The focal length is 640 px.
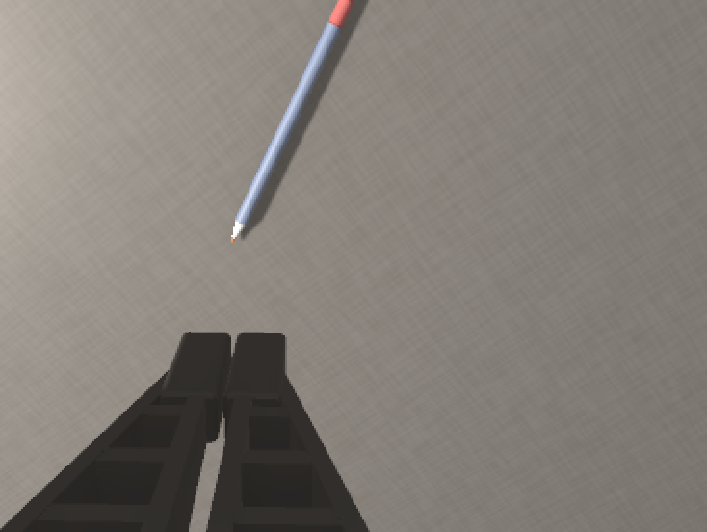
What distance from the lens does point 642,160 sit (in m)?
0.357

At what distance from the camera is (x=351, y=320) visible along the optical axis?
0.381 m

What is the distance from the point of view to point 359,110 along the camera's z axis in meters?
0.334

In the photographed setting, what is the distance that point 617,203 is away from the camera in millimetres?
365

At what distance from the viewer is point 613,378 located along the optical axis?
0.408 meters

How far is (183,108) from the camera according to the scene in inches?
12.81

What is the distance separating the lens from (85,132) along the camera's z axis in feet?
1.069

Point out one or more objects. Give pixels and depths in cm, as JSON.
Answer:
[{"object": "pen", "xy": [293, 112], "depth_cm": 32.4}]
